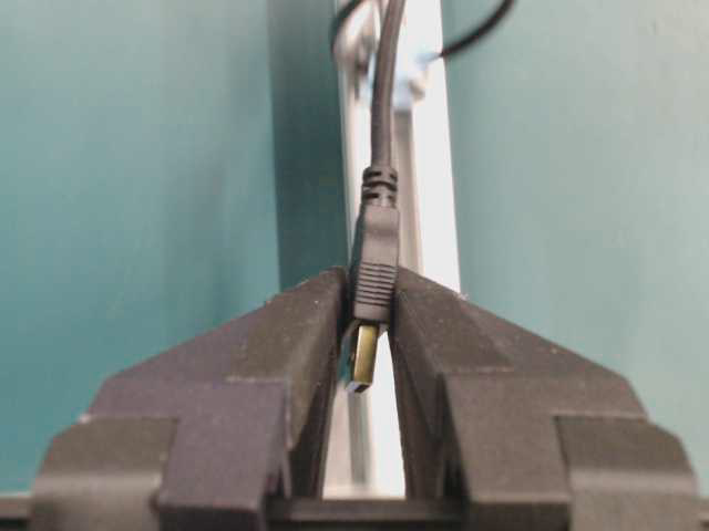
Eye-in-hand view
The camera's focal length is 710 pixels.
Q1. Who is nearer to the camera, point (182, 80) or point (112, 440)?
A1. That would be point (112, 440).

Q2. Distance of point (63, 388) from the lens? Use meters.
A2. The depth is 0.214 m.

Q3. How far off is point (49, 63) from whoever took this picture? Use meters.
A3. Looks like 0.227 m.

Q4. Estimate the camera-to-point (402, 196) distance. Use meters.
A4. That's 0.203 m.

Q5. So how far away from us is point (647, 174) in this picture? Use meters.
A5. That's 0.233 m.

